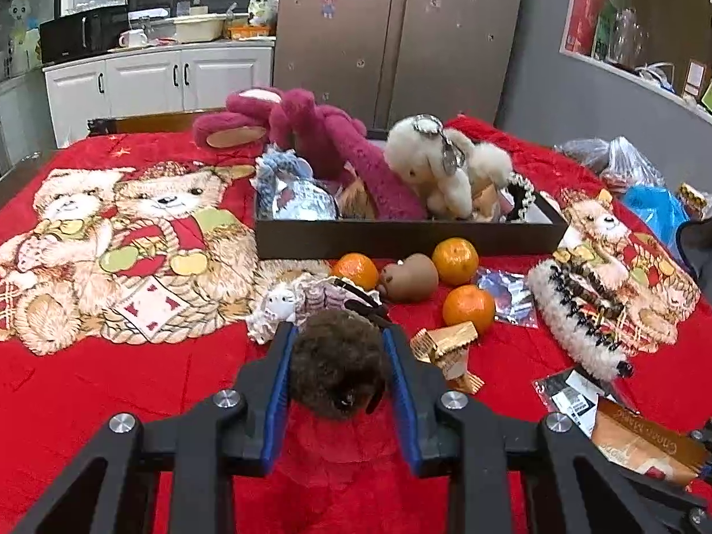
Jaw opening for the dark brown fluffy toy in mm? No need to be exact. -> around 28 millimetres
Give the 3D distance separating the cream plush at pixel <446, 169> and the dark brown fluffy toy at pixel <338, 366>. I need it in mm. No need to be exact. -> around 213 millimetres
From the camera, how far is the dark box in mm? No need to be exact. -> around 278 millimetres
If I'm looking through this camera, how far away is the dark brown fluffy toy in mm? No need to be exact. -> around 95 millimetres
